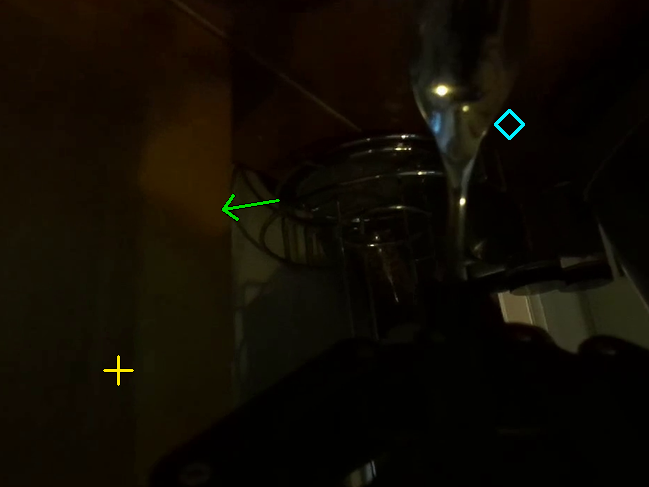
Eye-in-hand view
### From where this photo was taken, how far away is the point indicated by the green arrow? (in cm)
About 21.0 cm.

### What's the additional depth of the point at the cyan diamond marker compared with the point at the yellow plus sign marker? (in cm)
About 16.3 cm.

